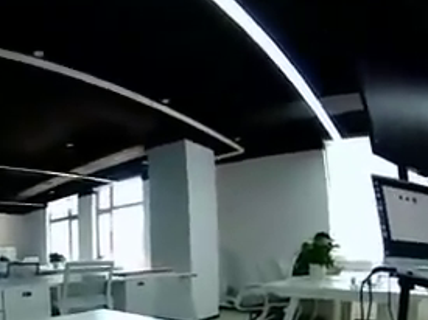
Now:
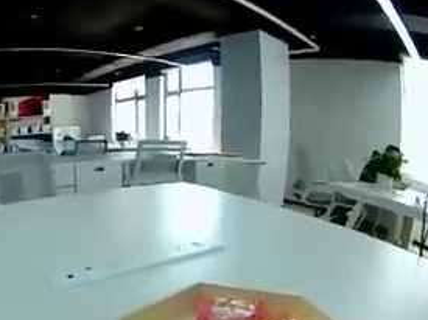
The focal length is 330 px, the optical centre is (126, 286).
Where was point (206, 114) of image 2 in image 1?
[136, 230]
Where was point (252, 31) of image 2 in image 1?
[178, 142]
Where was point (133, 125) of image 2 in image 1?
[66, 244]
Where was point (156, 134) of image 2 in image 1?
[89, 253]
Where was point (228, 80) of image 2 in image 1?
[156, 193]
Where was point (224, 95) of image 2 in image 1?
[153, 209]
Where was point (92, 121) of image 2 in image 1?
[28, 242]
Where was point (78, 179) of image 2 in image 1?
[6, 304]
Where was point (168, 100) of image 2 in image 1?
[101, 218]
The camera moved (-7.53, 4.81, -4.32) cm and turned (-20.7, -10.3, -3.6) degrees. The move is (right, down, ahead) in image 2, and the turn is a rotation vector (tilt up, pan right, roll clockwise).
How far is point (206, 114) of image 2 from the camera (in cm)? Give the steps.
Match in image 1: (136, 230)
Lens distortion: too large to triangulate
Estimated depth: about 467.6 cm
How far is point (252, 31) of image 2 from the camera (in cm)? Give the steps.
Match in image 1: (178, 142)
Lens distortion: too large to triangulate
Estimated depth: about 297.2 cm
